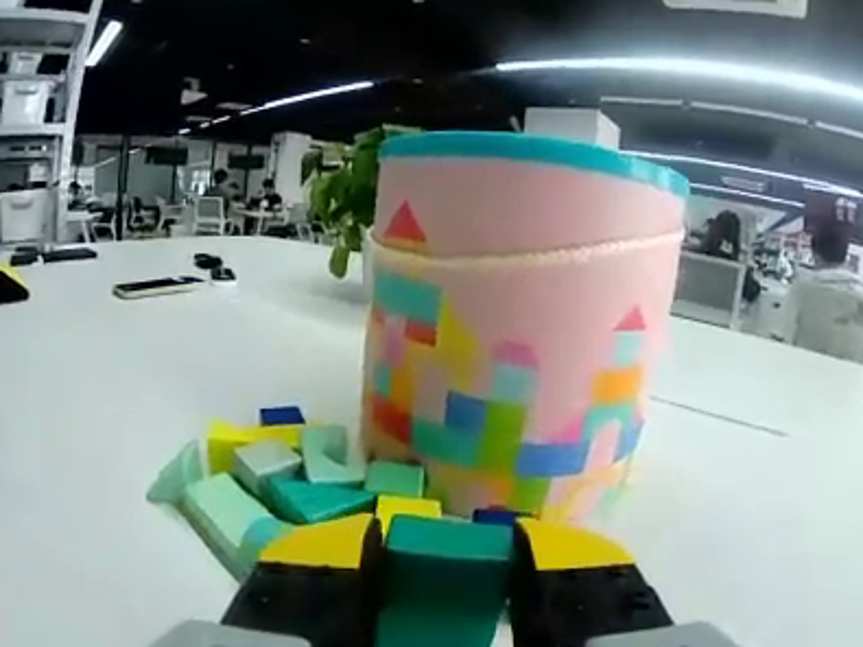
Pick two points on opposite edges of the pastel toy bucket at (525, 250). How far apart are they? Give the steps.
Actual size ≈ 16.0 cm
Edge pixels: (373, 309), (659, 344)
Size in pixels = √((659 - 373)² + (344 - 309)²) = 288 px
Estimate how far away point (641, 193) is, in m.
0.197
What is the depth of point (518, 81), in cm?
463.8
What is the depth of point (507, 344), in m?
0.212
